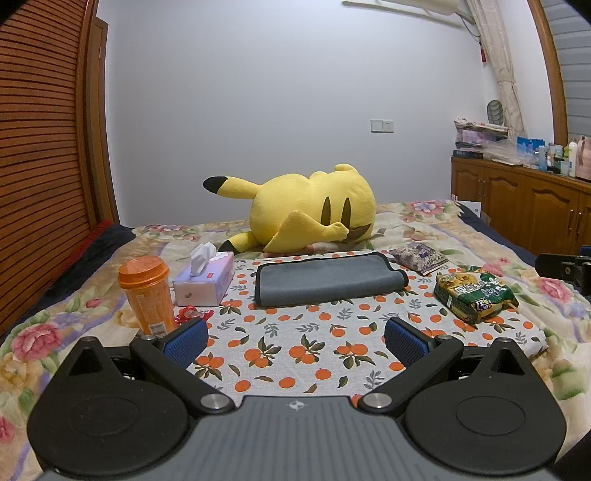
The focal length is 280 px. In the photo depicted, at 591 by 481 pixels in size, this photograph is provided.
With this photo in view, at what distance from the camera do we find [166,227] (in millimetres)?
1046

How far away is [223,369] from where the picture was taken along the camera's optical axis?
0.352 m

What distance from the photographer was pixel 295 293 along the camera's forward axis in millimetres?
509

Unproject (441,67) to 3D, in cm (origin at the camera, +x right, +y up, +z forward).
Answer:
(111.1, 146.7, 155.7)

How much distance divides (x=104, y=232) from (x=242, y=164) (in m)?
1.143

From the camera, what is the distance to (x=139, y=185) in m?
1.730

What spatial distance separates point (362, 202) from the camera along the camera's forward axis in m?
0.792

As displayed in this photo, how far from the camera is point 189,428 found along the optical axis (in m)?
0.049

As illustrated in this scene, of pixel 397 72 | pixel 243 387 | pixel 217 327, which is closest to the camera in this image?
pixel 243 387

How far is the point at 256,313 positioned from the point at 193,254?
16.1 centimetres

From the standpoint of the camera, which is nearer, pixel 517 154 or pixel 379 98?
pixel 517 154

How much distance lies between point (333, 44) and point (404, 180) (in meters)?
1.128

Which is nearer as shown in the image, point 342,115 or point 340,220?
point 340,220

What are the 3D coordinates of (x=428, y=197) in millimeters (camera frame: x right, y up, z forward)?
(1010, 459, 1942)

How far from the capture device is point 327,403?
0.060 meters

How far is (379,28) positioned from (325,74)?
61.7 centimetres

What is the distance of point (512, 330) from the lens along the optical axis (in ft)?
1.179

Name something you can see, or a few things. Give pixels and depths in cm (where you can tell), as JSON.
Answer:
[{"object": "flat purple foil bag", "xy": [419, 257], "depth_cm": 61.4}, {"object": "plush yellow toy", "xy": [314, 209], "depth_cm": 79.2}, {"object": "small shiny red wrapper", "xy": [192, 315]}, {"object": "tall orange plastic cup", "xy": [150, 294], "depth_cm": 35.2}, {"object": "boxy pink tissue pack", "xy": [205, 283], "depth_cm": 49.6}, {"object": "thin cotton cloth", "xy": [296, 344], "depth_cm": 40.1}]
